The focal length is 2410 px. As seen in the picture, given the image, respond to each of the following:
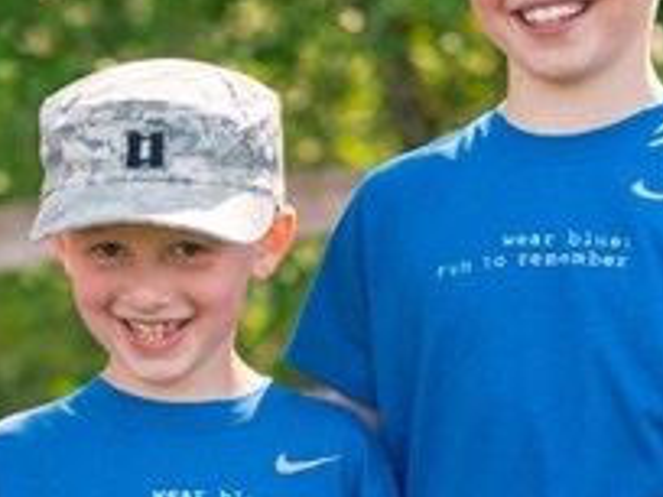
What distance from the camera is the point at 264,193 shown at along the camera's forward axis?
2802 millimetres

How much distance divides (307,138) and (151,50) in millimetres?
910

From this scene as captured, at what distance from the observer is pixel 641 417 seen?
267 cm

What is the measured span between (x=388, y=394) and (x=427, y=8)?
3.60m

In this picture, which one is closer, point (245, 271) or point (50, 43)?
point (245, 271)

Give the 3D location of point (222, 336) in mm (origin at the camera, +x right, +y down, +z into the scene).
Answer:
(-125, 101, 2760)

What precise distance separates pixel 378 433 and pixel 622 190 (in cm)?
43

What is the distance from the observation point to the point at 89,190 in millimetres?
2724

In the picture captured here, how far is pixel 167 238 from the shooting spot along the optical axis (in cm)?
276

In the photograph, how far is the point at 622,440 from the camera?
269cm

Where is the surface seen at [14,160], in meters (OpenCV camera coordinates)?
(-0.95, -0.26, 7.14)

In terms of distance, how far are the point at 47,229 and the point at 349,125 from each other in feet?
16.0

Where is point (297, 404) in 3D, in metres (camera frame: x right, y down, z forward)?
(-0.04, 0.18, 2.80)

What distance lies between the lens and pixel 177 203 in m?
2.69

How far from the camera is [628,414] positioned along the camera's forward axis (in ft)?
8.79

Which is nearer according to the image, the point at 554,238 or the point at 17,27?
the point at 554,238

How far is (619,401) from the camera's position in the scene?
8.80ft

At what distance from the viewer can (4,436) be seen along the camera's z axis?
277cm

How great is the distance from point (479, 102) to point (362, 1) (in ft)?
2.00

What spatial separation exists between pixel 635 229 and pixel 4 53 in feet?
13.5
